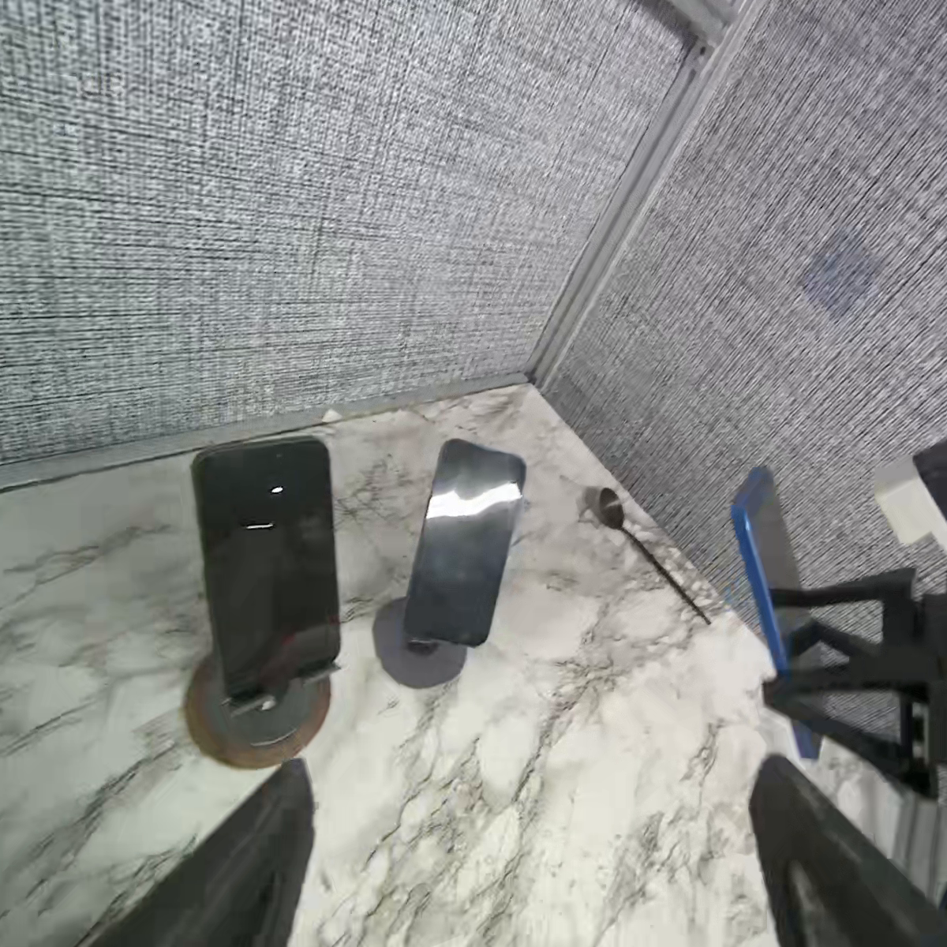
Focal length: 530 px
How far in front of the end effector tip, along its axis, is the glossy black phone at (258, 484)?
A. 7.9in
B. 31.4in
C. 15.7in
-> A
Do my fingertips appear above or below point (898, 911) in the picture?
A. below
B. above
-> B
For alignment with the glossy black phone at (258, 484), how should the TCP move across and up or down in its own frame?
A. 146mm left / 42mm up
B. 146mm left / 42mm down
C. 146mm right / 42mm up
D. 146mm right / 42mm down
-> B
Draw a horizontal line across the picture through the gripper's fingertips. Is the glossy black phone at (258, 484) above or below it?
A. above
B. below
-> A
